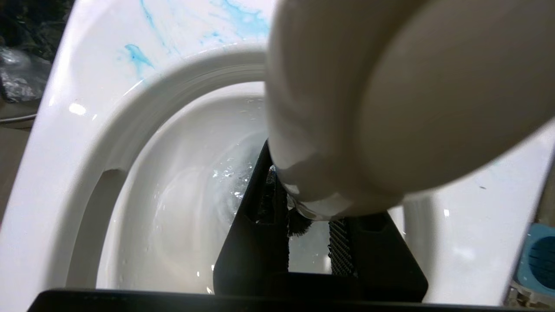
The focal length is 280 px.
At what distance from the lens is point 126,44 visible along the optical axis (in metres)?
0.228

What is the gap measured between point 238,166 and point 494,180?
0.882ft

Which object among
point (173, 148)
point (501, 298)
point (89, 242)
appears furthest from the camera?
point (173, 148)

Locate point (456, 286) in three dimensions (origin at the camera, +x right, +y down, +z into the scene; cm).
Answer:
(13.8, 10.1, 21.4)

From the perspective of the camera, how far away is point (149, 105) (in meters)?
0.239

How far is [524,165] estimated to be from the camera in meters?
0.215

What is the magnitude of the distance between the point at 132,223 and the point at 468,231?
1.011ft

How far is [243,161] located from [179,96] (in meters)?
0.137

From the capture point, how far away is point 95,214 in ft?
0.813

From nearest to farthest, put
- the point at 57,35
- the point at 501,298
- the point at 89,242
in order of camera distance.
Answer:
the point at 501,298 < the point at 89,242 < the point at 57,35

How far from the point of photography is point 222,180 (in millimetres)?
361

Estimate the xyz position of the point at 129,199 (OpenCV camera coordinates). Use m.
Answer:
(-0.149, 0.045, 0.280)

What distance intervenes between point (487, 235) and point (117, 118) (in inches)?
11.96

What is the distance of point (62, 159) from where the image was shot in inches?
8.61

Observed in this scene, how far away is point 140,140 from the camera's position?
10.39 inches

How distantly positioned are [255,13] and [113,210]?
0.733 feet

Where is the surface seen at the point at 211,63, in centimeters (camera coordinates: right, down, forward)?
(-5.6, -7.7, 23.6)

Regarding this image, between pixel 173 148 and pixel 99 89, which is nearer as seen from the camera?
pixel 99 89

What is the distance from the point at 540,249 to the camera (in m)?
0.459

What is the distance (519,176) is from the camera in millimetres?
214

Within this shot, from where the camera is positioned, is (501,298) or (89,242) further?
(89,242)

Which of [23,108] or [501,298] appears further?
[23,108]

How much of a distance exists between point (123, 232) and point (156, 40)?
7.46 inches
